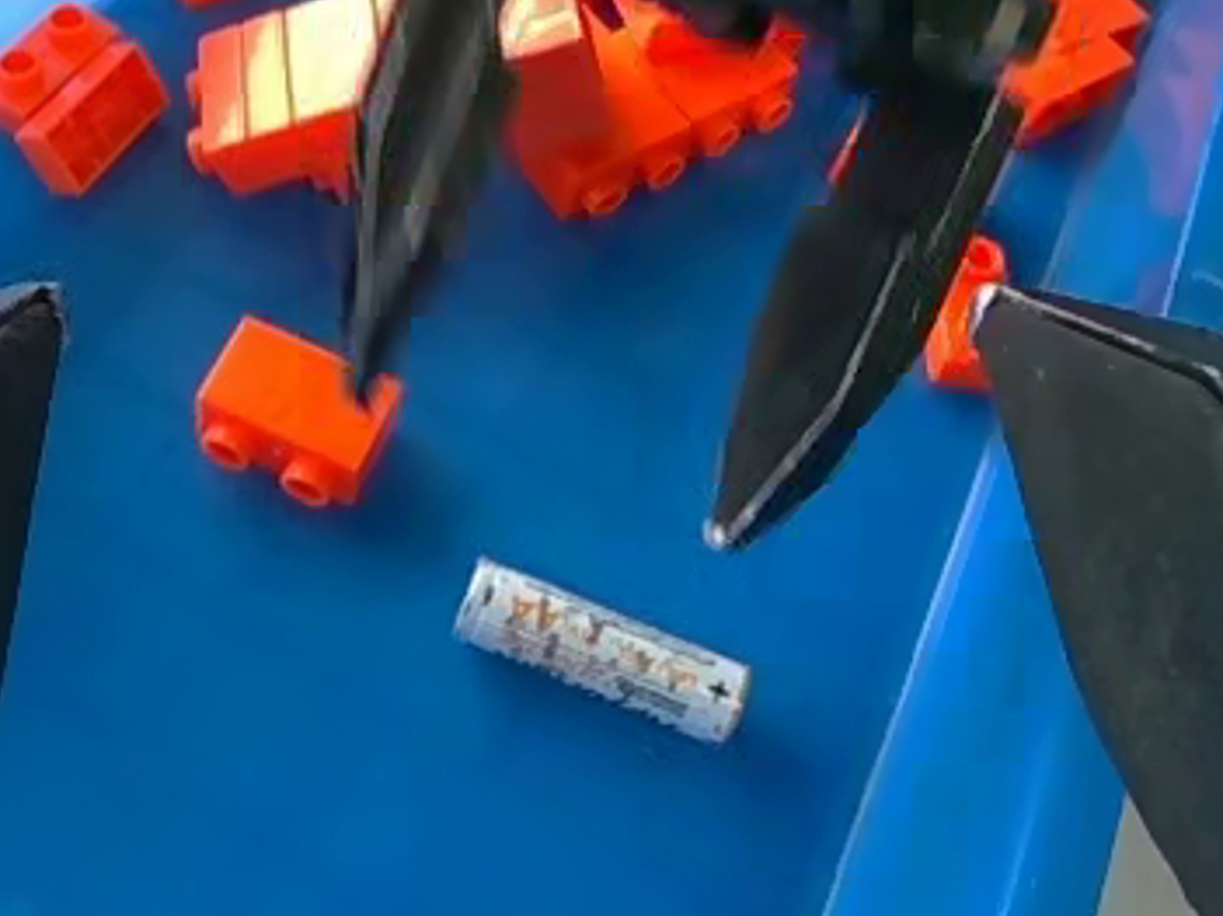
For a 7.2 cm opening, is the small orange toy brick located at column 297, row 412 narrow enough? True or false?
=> True
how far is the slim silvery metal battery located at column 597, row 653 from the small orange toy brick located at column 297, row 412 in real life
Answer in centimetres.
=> Roughly 5.8 cm
